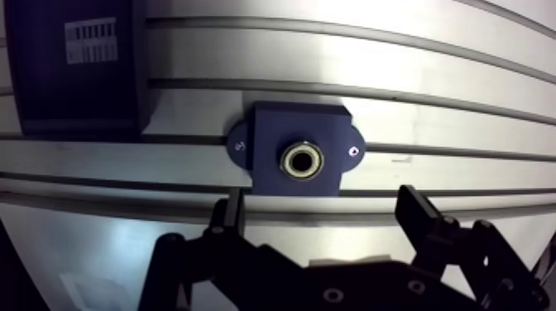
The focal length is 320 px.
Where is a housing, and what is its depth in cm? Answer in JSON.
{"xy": [273, 169], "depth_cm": 25.5}
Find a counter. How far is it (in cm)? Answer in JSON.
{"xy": [429, 65], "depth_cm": 24.1}
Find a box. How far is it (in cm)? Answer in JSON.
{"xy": [74, 82], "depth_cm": 23.1}
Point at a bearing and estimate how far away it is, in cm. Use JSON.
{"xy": [302, 160], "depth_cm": 24.9}
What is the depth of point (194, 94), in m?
0.250
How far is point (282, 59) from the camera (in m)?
0.239
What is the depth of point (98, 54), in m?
0.222
